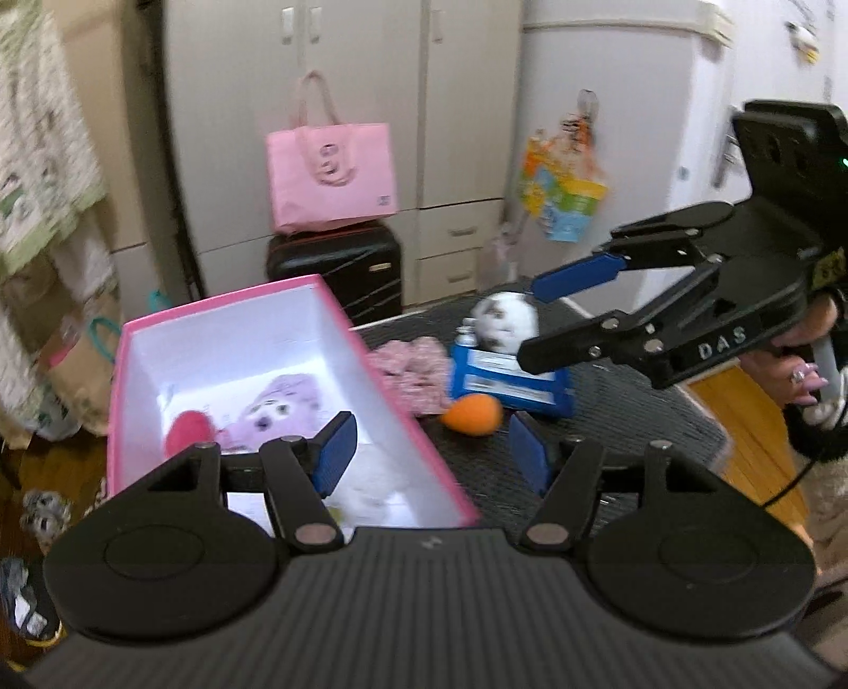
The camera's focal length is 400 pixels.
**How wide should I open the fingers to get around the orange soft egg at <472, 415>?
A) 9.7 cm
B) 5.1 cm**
B

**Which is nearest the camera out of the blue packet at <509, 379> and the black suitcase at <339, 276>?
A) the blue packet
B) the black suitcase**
A

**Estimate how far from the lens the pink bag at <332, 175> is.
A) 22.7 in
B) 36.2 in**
B

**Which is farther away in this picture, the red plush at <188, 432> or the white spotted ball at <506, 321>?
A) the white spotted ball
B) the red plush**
A

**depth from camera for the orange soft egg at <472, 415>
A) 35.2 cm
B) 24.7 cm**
A

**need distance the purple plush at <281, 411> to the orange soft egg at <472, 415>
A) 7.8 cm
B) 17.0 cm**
B

